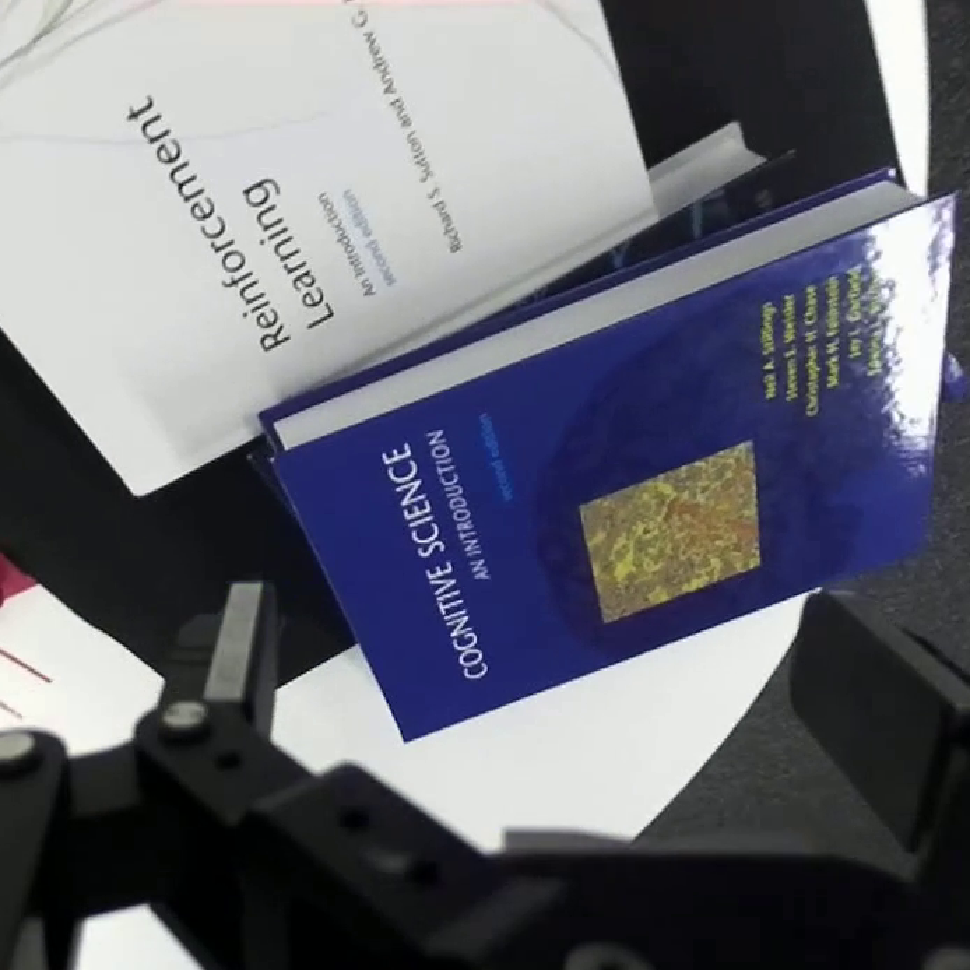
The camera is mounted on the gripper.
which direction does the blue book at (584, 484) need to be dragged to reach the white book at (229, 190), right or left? left
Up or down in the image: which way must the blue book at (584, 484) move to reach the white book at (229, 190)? up
